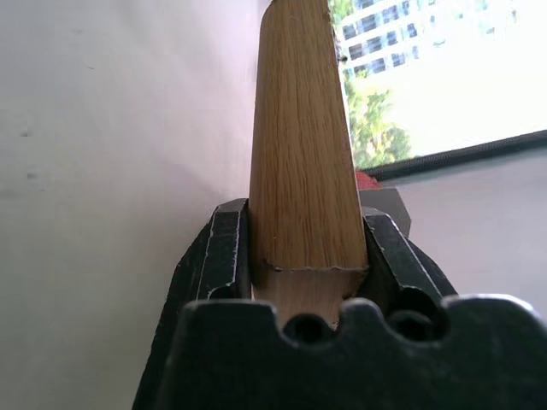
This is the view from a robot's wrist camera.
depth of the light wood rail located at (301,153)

8.4 centimeters

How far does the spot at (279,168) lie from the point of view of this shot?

8.3 centimeters

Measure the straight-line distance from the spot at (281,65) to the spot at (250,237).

4.9 centimeters

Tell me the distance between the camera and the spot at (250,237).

8.2 centimeters

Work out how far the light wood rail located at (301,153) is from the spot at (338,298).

3.7 centimeters

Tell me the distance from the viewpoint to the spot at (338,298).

8.1 centimeters

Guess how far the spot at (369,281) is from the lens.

7.4 centimeters

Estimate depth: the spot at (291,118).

8.8 centimeters

